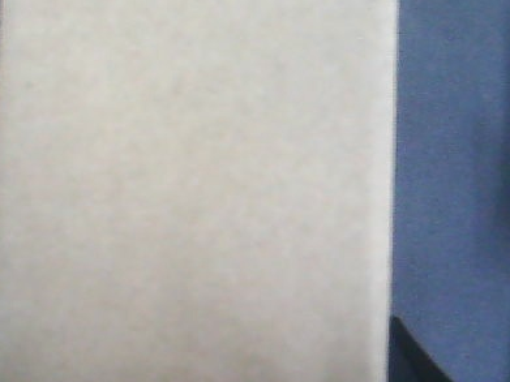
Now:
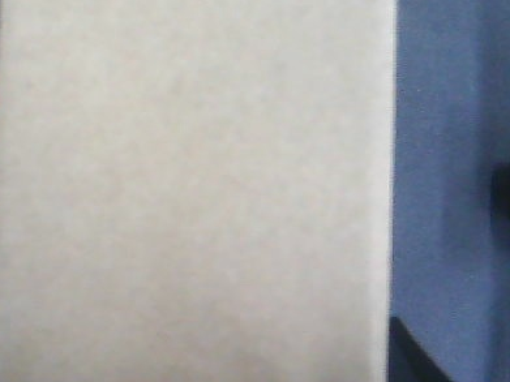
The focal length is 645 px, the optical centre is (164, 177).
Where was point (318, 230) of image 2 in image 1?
[315, 227]
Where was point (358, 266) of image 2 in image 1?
[354, 263]
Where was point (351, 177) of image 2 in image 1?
[347, 175]
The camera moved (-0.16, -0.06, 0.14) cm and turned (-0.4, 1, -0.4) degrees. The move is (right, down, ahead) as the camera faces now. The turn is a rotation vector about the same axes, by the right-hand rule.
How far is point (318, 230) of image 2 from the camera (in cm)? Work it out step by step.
Match in image 1: (315, 227)
Lens distortion: small
With the camera's turn undone = (315, 227) rotated by (0.4, -1, 0.4) degrees = (303, 223)
Parallax in x = 303 - 318 = -15 px
Pixels from centre = 303 - 164 = 139 px
Depth = (focal length · move right - pixels from centre · move ahead) / parallax = (645 · (-0.16) - 139 · 0.14) / (-15) = (-103.2 - 19.46) / (-15) = -122.66 / (-15) = 8.2 cm
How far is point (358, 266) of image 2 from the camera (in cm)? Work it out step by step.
Match in image 1: (354, 263)
Lens distortion: small
With the camera's turn undone = (354, 263) rotated by (0.4, -1, 0.4) degrees = (341, 259)
Parallax in x = 341 - 358 = -17 px
Pixels from centre = 341 - 164 = 177 px
Depth = (focal length · move right - pixels from centre · move ahead) / parallax = (645 · (-0.16) - 177 · 0.14) / (-17) = (-103.2 - 24.78) / (-17) = -127.98 / (-17) = 7.5 cm
